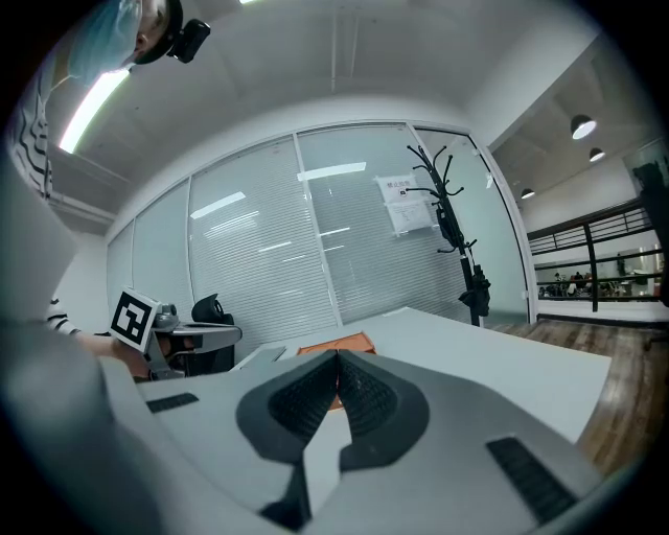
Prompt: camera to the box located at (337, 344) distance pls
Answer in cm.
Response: That's 51.8 centimeters.

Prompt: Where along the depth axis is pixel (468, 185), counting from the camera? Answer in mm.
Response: Somewhere near 1196 millimeters.

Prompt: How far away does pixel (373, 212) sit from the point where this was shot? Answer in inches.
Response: Somewhere near 42.4 inches.

